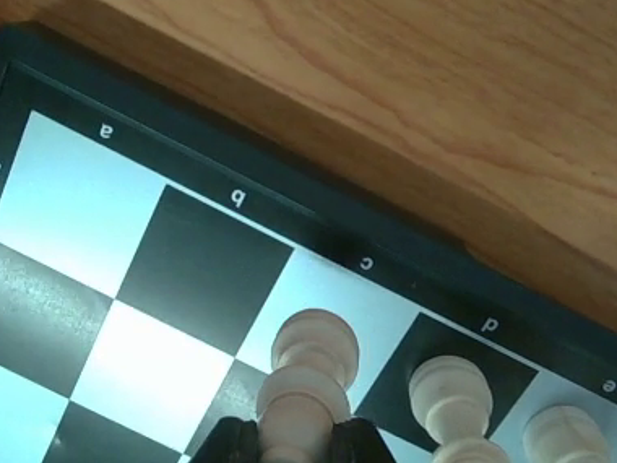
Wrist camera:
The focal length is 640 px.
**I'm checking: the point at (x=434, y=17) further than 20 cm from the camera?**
no

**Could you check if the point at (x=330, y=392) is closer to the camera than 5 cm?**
no

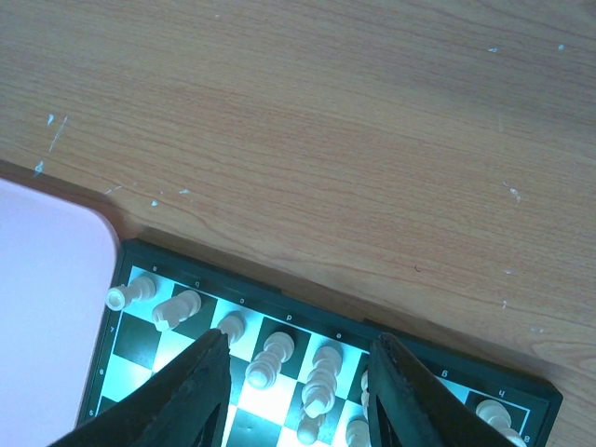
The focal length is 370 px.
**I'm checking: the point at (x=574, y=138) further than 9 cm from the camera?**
yes

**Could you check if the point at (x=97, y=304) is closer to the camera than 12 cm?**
no

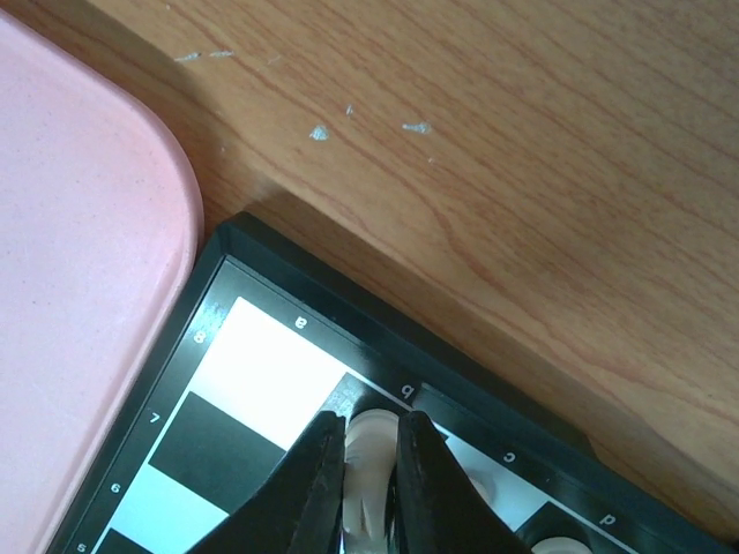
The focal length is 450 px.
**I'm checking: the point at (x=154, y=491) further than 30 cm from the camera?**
no

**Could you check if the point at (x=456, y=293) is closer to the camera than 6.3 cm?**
no

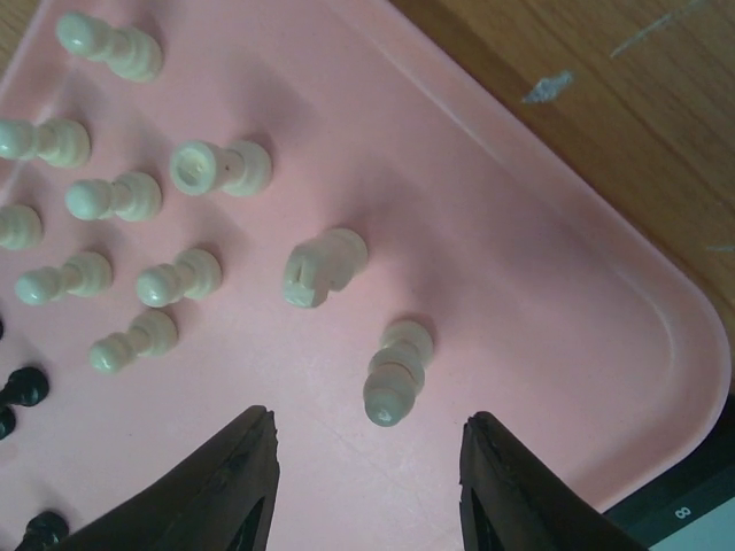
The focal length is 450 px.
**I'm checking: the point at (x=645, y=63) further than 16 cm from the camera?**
no

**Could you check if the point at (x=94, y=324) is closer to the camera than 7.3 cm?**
no

